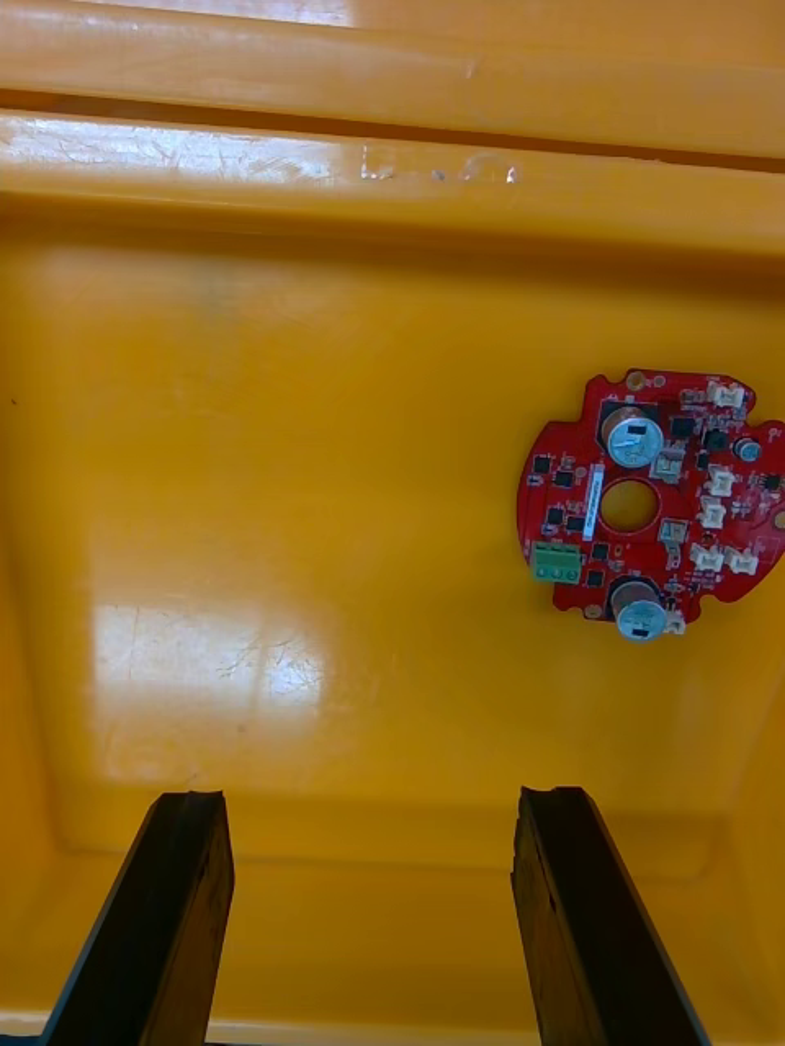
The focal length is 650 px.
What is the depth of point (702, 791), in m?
0.28
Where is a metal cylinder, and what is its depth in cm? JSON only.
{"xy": [636, 612], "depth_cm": 21.6}
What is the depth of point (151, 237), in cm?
19.2
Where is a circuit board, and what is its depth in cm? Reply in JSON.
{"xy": [720, 496], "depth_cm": 20.9}
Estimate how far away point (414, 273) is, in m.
0.20
